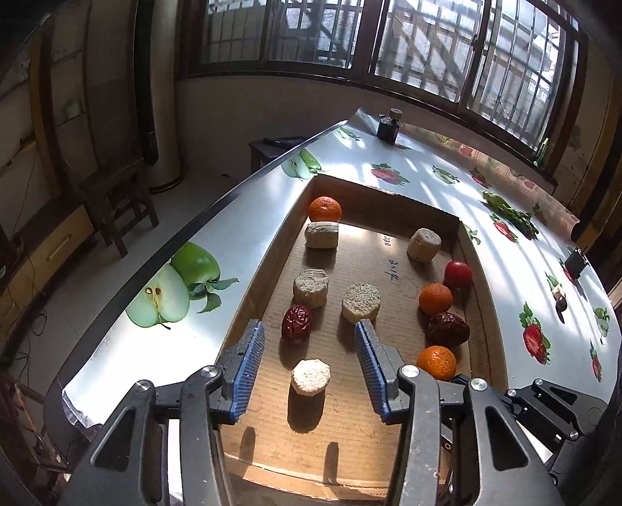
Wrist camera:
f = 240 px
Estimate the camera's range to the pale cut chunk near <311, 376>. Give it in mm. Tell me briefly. Looks like 130 mm.
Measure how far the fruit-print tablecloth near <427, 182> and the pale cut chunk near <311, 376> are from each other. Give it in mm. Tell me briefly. Roughly 426 mm.
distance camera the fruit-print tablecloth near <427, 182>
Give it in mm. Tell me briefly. Maybe 410 mm.
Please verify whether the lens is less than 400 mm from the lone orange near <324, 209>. yes
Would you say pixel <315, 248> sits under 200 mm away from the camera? no
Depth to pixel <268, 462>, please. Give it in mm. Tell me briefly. Roughly 107 mm from the viewpoint.
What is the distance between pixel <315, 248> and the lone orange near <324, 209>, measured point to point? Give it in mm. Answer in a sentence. That's roughly 43 mm.
